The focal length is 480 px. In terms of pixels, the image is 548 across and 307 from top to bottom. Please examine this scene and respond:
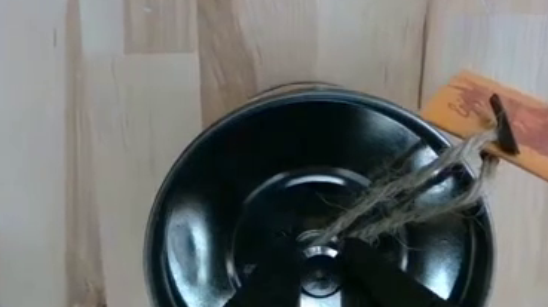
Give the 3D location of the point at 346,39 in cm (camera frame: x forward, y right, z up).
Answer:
(17.3, 2.6, 4.0)

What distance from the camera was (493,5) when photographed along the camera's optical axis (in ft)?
0.55

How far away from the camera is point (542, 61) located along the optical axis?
0.17 m

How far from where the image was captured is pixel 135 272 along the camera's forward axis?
190mm

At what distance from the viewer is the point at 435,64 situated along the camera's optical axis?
6.80 inches

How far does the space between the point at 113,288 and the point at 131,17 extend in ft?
0.34

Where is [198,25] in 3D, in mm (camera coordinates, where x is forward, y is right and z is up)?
(175, -27, 45)

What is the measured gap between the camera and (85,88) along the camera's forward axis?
18.0 centimetres

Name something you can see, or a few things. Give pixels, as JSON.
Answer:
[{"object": "twine-tied orange tag", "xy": [522, 131]}]

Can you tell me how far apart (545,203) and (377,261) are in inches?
4.76

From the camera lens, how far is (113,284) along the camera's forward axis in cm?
19.1

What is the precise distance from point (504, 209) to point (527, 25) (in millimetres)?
67

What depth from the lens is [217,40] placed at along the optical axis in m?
0.18

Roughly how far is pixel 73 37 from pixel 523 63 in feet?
0.53

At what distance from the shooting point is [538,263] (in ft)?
0.60
